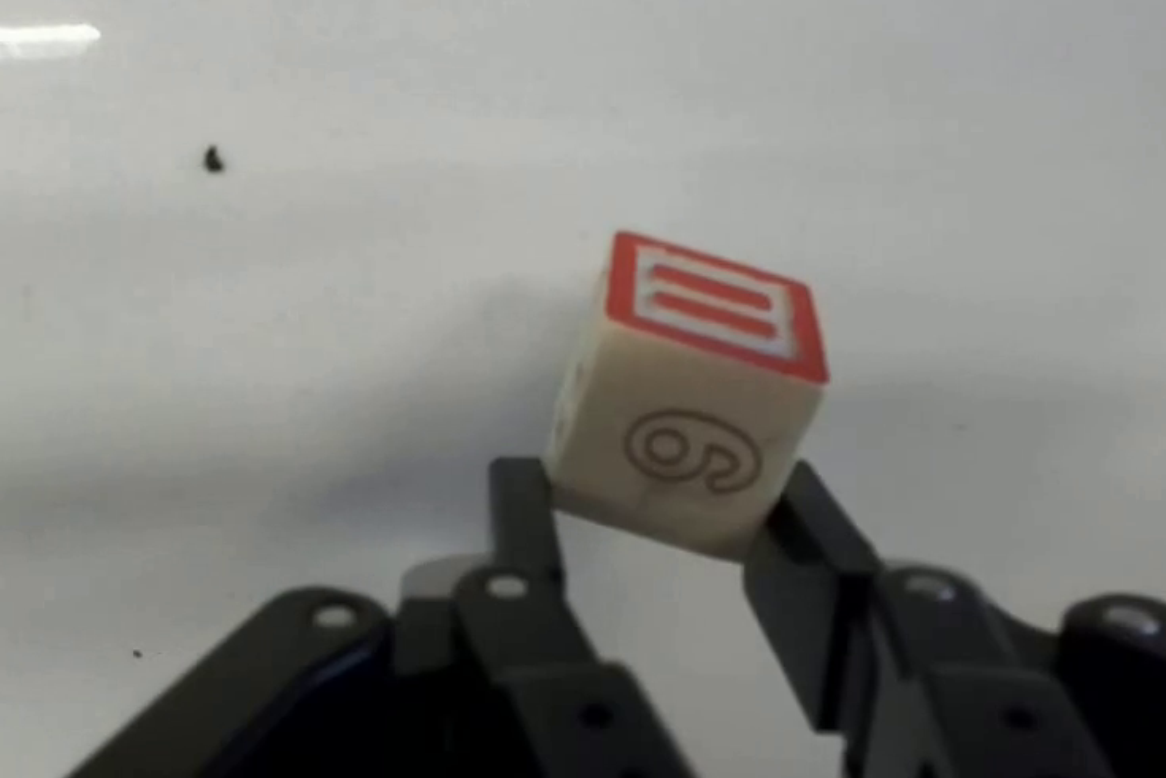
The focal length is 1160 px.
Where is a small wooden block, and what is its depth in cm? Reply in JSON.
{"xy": [689, 389], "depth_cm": 14.3}
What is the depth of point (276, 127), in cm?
18.3
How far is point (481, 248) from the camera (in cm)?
19.5
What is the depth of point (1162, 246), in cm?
20.7
